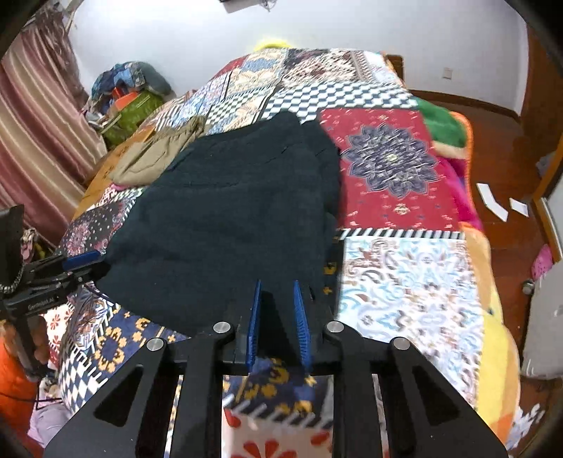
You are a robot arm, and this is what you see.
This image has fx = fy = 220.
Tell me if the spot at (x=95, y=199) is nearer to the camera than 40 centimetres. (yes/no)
No.
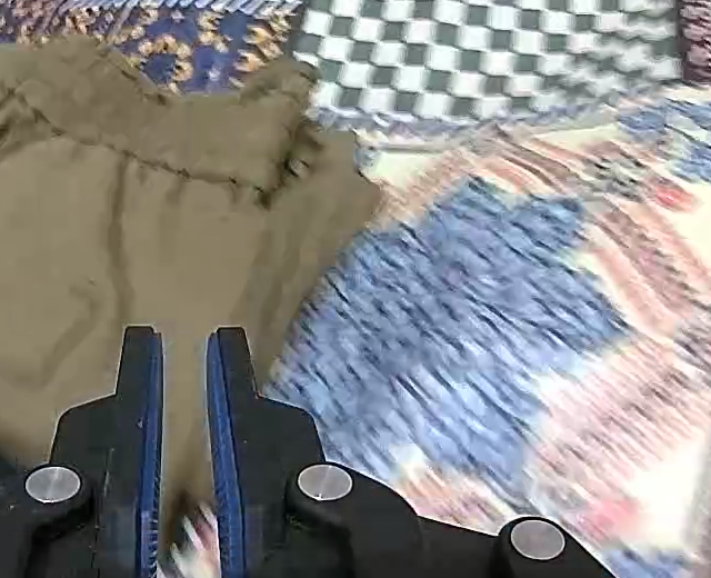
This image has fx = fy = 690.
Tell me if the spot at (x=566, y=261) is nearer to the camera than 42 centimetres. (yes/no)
Yes.
